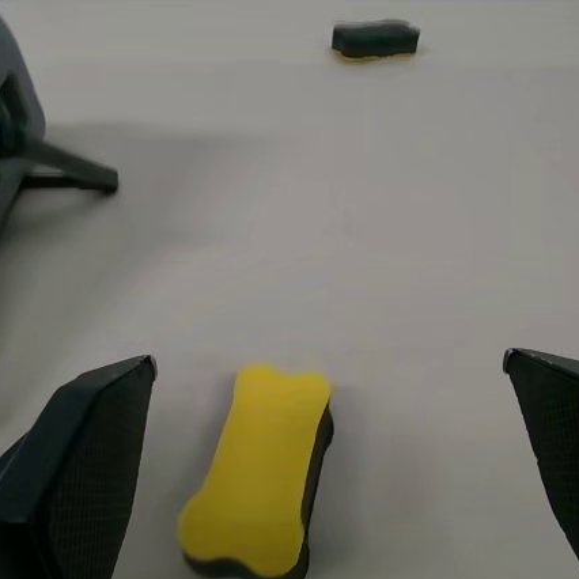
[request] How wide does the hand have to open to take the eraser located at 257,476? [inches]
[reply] 1.2 in
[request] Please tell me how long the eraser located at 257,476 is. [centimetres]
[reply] 6.2 cm
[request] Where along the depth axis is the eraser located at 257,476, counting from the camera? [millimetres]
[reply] 152 mm
